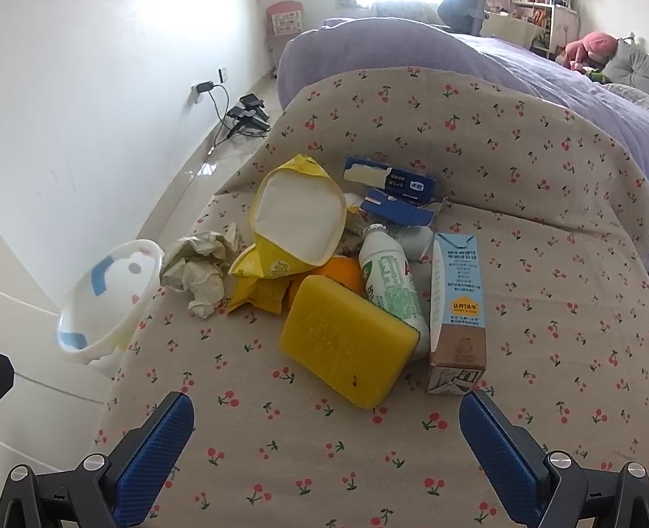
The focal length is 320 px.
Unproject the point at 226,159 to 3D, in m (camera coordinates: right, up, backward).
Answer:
(-0.415, 0.457, -1.273)

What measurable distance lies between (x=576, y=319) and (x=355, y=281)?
0.220m

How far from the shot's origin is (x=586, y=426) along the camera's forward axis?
0.160 meters

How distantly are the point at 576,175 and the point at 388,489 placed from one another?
38.3cm

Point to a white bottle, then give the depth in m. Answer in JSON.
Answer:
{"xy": [391, 286], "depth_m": 0.229}

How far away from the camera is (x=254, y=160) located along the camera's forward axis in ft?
1.235

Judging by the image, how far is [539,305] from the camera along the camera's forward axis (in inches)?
9.73

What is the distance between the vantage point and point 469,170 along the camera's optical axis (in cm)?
31.0

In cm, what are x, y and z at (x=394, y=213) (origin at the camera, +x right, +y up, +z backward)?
(6.1, 4.5, -27.4)

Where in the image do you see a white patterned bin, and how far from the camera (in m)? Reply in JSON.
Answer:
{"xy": [107, 296], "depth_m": 0.403}

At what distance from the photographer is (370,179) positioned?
303mm

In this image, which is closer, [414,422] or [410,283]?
[414,422]

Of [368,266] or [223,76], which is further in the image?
[223,76]

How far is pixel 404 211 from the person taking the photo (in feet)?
0.897

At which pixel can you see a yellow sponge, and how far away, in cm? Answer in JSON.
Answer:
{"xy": [350, 340], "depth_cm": 19.2}

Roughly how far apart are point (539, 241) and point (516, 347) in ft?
0.507

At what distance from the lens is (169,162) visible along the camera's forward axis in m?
1.005

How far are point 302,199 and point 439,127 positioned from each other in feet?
0.550

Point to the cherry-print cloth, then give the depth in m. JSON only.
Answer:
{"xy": [327, 456], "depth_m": 0.181}

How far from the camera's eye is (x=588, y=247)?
0.942 feet

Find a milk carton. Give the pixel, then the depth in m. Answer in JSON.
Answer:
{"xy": [458, 317], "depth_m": 0.188}

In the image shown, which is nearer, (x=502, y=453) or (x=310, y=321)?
(x=502, y=453)
